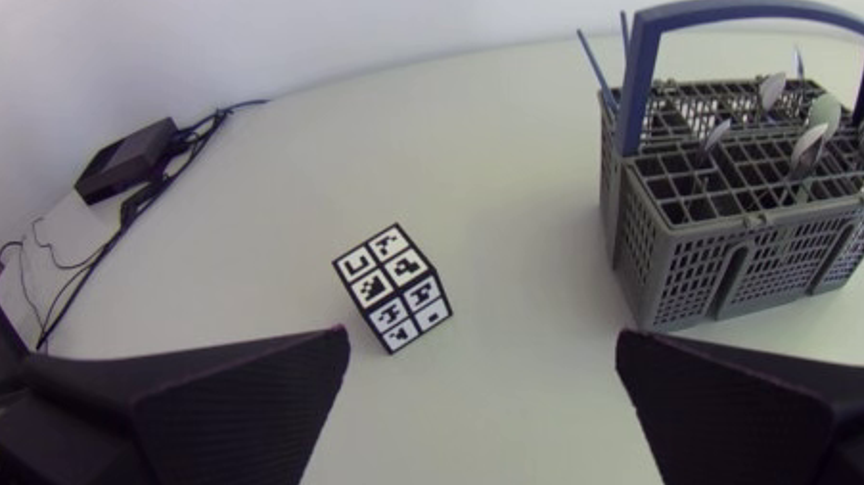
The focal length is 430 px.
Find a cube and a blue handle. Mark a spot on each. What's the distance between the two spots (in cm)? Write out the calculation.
Cube: pixel (387, 271), depth ~ 29.9 cm
Blue handle: pixel (711, 10), depth ~ 18.4 cm
Difference across the image ~ 23.6 cm
Depth difference = 29.9 - 18.4 = 11.5 cm
Straight-line distance = sqrt(difference across the image**2 + depth difference**2) = sqrt(23.6**2 + 11.5**2) = 26.3 cm
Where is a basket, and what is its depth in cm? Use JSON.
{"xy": [736, 240], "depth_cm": 21.8}
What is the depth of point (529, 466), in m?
0.249
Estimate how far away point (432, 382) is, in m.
0.301
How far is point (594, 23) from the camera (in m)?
0.636
